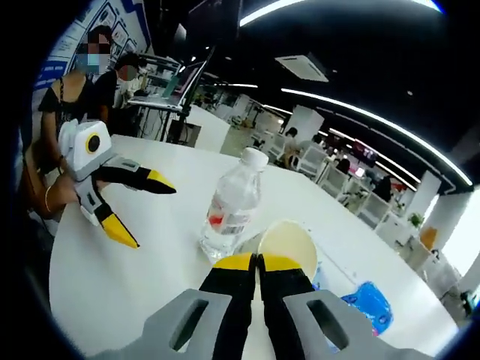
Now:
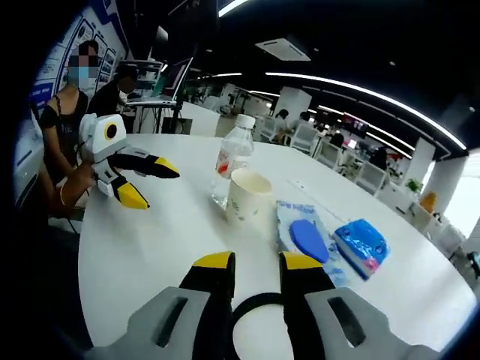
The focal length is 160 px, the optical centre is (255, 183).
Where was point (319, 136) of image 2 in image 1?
[327, 161]
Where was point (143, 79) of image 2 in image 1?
[160, 77]
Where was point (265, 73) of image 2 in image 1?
[281, 89]
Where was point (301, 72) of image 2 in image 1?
[317, 92]
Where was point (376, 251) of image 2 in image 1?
[379, 321]
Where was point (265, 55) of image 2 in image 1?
[284, 70]
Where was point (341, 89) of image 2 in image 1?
[354, 114]
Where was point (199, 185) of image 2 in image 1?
[187, 222]
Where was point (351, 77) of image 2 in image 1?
[366, 103]
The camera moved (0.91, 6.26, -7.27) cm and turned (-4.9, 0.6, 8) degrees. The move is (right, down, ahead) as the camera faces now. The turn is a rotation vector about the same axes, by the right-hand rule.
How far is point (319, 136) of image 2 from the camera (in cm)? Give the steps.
Match in image 1: (327, 161)
Lens distortion: too large to triangulate
Estimated depth ≈ 294.8 cm
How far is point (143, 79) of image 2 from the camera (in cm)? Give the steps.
Match in image 1: (160, 77)
Lens distortion: too large to triangulate
Estimated depth ≈ 296.2 cm
